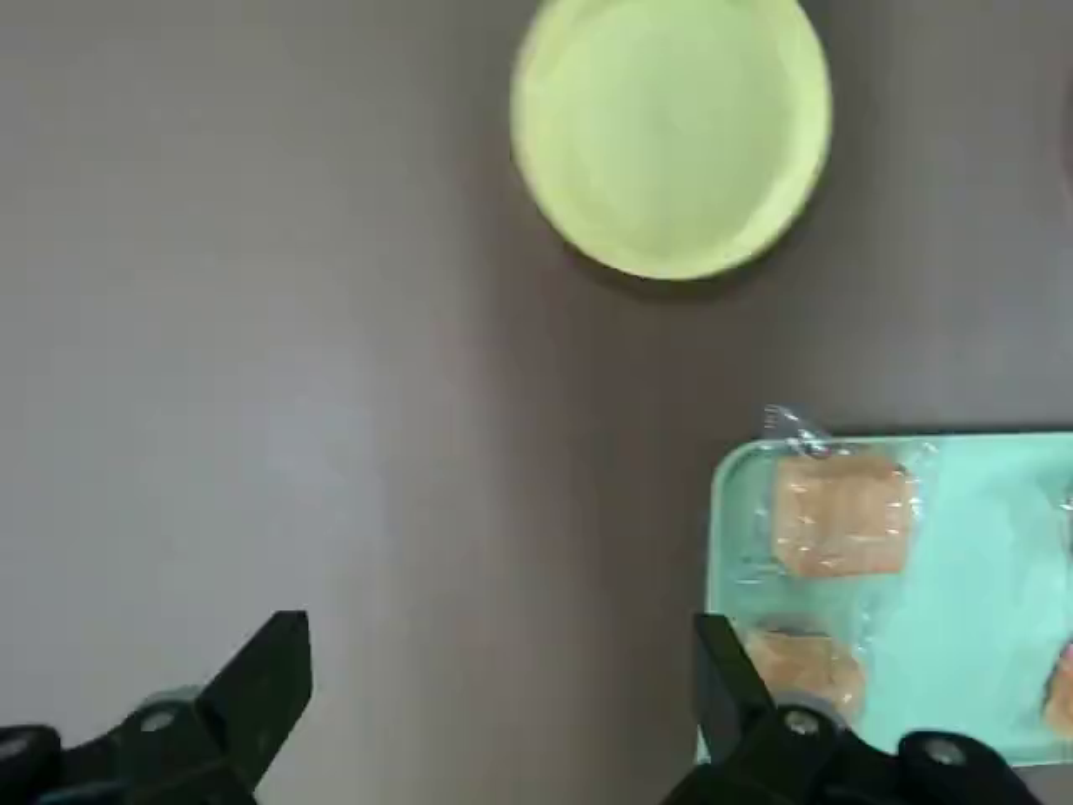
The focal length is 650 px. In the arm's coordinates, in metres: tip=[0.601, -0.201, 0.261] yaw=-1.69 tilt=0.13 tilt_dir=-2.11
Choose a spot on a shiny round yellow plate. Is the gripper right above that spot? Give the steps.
Shiny round yellow plate: pixel (673, 118)
Spot straight below the gripper: (485, 418)
Offset right in the picture ≈ 0.115 m
Offset up in the picture ≈ 0.181 m
Picture right, in the arm's axes = (cos(yaw), sin(yaw)) = (cos(-1.69), sin(-1.69)) = (-0.119, -0.993)
Picture up, in the arm's axes = (-sin(yaw), cos(yaw)) = (0.993, -0.119)
Move = offset right * picture right + offset up * picture up = 0.115 * (-0.119, -0.993) + 0.181 * (0.993, -0.119) = (0.166, -0.136) m
Goal = tip + move = (0.601, -0.201) + (0.166, -0.136) = (0.767, -0.337) m
Length of the move = sqrt(0.166^2 + (-0.136)^2) = 0.215 m
Lined up (within 0.02 m)? 0.215 >= 0.02, so no
